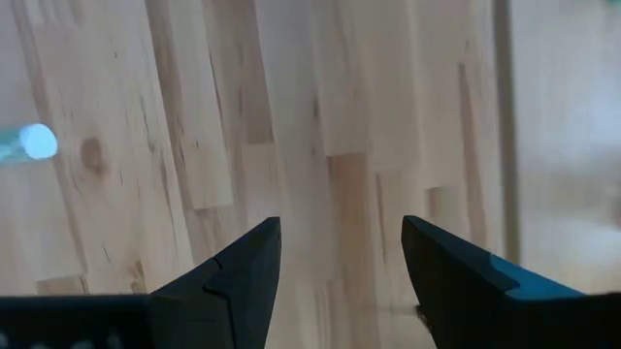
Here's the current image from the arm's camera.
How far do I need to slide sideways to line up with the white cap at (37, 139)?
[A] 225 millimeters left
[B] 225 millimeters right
[A]
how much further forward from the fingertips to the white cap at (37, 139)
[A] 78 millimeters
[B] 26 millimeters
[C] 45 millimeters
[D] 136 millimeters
[D]
